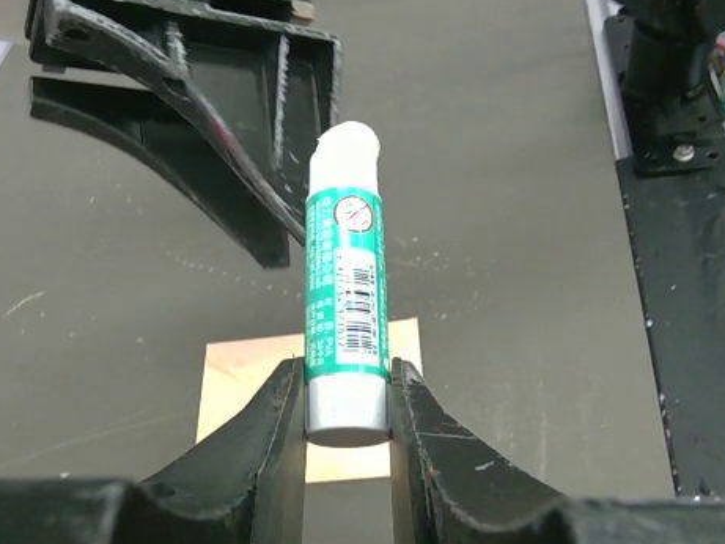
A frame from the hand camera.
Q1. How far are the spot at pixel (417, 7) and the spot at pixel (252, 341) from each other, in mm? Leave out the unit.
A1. 432

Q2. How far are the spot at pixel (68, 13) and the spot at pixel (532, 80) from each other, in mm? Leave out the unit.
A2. 474

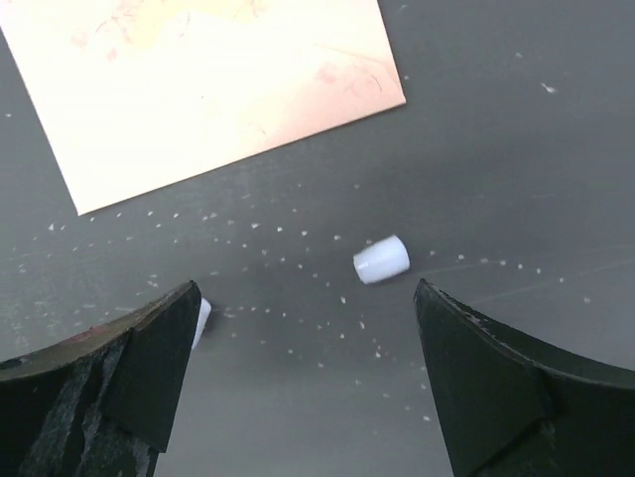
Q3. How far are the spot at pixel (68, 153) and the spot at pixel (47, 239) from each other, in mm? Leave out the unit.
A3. 46

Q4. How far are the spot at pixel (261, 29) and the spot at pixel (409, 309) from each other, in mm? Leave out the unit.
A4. 143

